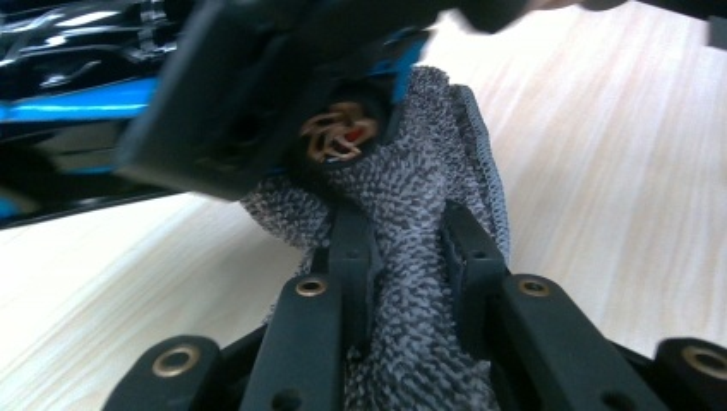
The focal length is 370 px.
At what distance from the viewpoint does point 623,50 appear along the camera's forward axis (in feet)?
0.919

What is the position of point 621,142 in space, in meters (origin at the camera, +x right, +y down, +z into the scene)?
(0.156, -0.038, 0.223)

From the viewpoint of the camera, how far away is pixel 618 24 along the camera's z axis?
301 millimetres

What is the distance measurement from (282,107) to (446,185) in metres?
0.056

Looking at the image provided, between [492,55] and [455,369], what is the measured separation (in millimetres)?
252

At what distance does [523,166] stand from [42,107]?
206 millimetres

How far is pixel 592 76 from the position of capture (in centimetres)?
26.0

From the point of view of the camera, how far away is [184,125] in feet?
0.199

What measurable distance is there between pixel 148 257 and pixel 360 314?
0.136 meters

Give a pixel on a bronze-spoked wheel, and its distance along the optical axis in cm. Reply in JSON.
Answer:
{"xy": [338, 139], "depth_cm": 9.2}

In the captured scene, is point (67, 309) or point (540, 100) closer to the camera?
point (67, 309)

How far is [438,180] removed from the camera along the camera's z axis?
0.099m

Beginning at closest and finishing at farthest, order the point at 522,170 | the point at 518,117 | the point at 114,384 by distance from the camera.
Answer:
the point at 114,384 → the point at 522,170 → the point at 518,117

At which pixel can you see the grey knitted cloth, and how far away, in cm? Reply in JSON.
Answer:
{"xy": [412, 206], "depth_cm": 9.4}

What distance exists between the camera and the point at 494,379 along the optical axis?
70mm

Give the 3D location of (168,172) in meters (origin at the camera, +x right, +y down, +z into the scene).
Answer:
(-0.034, -0.006, 0.065)

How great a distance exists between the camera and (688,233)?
189 millimetres

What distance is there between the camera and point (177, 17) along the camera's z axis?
92 millimetres

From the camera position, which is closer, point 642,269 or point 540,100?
point 642,269
